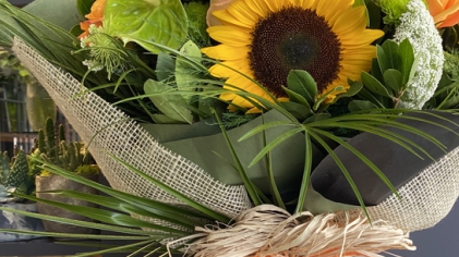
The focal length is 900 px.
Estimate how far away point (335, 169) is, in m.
0.99
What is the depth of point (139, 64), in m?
1.00
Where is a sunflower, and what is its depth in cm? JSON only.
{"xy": [289, 35], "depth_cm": 95.9}
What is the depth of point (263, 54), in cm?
95.7
